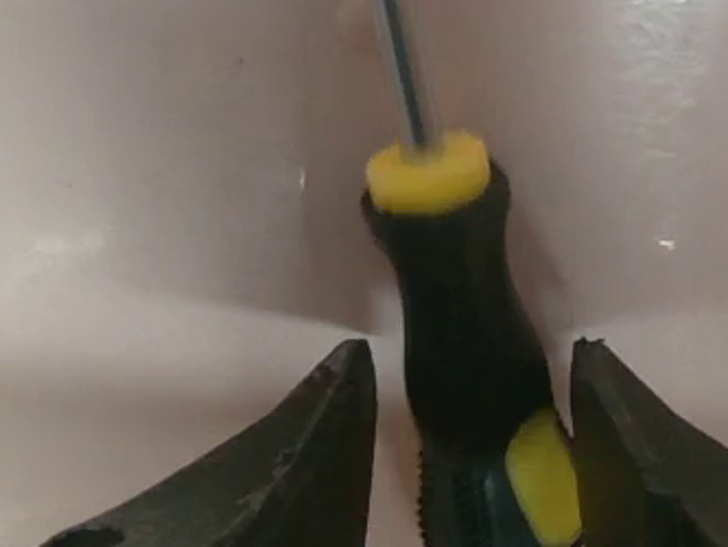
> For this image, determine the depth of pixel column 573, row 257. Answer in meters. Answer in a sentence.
I'd say 0.152 m.
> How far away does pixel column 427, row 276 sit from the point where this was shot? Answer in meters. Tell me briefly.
0.138 m.
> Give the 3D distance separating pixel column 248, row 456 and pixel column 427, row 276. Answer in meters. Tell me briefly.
Just about 0.047 m.
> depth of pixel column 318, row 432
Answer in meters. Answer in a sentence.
It's roughly 0.107 m from the lens.
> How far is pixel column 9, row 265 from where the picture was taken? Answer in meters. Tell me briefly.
About 0.160 m from the camera.
